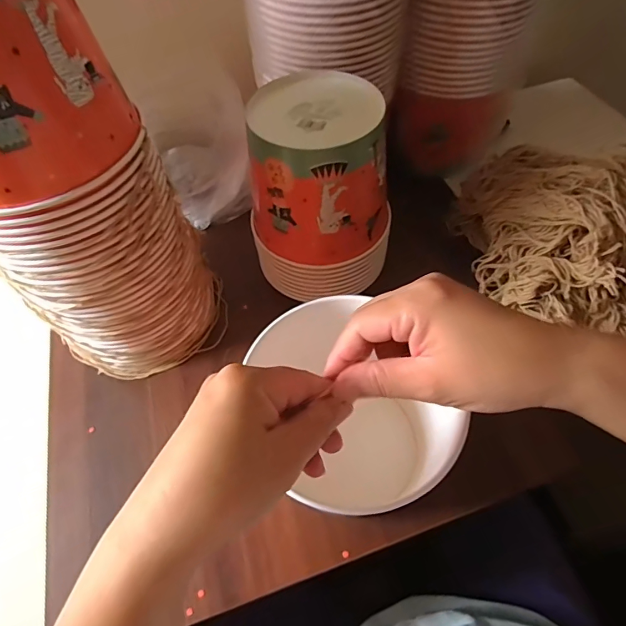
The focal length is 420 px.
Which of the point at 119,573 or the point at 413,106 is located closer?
the point at 119,573

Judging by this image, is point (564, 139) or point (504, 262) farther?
point (564, 139)

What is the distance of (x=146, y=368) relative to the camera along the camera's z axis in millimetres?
472

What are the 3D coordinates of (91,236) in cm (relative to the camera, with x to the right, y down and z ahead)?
(-17.2, -5.9, 32.8)

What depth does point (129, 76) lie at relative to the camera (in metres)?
0.54

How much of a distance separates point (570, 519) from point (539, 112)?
2.417 ft

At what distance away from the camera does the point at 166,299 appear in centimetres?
41.2

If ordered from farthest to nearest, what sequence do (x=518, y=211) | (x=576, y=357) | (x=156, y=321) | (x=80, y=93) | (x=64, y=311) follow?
(x=518, y=211), (x=156, y=321), (x=64, y=311), (x=80, y=93), (x=576, y=357)

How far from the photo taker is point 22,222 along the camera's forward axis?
0.30 meters

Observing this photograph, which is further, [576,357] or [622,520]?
[622,520]

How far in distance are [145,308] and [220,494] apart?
0.26 m

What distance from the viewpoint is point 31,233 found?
311mm

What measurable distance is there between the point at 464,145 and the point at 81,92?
45.7 centimetres

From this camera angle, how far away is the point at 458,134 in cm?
54.6

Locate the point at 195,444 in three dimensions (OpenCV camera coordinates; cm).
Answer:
(-5.3, 6.0, 19.3)

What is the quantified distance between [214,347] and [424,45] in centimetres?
41.3

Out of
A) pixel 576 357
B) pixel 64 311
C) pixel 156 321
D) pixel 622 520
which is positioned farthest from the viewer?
pixel 622 520

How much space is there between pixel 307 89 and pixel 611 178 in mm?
345

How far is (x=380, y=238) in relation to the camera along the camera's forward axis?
483 mm

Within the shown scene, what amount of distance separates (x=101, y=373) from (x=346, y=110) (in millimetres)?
380

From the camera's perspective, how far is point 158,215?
0.36 m

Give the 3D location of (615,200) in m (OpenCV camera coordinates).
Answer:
(0.325, -0.120, 0.455)

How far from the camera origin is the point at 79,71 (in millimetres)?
273
